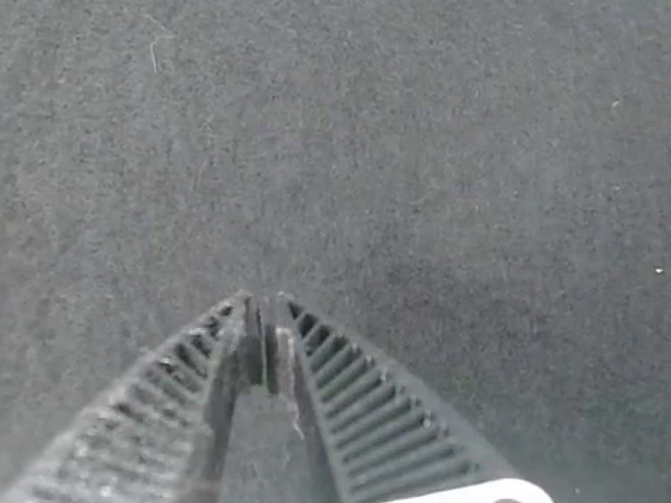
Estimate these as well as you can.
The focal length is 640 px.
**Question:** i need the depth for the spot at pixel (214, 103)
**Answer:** 17.2 centimetres.

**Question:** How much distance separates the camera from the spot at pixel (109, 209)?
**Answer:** 16.5 centimetres.

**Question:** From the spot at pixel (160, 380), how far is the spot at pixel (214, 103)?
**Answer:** 9.2 centimetres.

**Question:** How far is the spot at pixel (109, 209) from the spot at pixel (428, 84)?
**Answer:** 9.3 centimetres.

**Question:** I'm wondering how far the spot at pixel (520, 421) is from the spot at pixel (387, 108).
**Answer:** 8.8 centimetres.

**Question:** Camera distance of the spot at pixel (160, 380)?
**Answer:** 10.3 centimetres.

